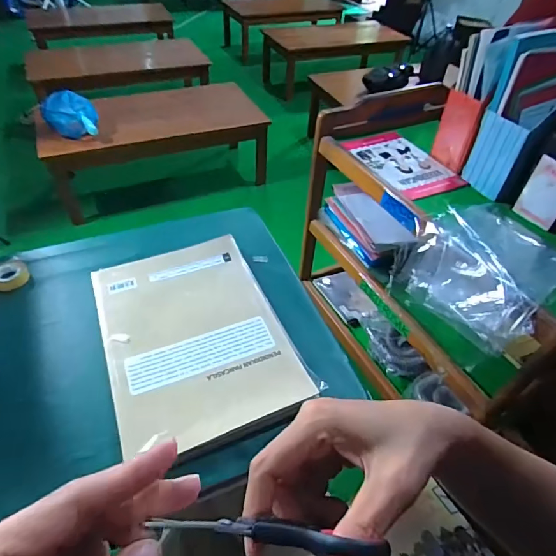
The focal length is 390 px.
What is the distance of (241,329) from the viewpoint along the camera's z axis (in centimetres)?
50.0

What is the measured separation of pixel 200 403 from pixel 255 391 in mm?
61

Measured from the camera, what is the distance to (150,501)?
17.6 cm

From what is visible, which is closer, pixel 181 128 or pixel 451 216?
pixel 451 216

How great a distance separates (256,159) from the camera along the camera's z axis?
1862 millimetres

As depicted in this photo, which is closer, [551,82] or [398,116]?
[551,82]

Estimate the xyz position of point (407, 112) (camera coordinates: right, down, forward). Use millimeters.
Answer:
(377, -483, 1145)

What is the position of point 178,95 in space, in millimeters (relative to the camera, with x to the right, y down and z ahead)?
(-445, -820, 1761)

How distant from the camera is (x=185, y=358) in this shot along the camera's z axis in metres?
0.47

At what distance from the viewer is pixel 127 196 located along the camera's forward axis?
1.95 metres

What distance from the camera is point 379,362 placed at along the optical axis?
3.758ft

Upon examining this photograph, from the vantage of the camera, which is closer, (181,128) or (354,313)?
(354,313)

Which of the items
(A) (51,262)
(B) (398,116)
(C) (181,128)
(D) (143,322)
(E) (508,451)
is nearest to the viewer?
(E) (508,451)

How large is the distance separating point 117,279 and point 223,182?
1.72 meters

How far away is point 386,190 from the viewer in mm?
862

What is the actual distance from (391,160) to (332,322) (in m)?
0.54

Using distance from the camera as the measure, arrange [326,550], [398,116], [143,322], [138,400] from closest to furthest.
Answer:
[326,550] < [138,400] < [143,322] < [398,116]

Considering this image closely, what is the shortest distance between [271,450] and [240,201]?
155.0cm

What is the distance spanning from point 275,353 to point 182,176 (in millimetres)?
1764

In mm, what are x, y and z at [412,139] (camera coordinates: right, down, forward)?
(349, -357, 1016)

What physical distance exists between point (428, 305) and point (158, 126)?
1400 millimetres

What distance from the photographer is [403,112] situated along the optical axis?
114.5 cm

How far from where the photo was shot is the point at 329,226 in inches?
45.71
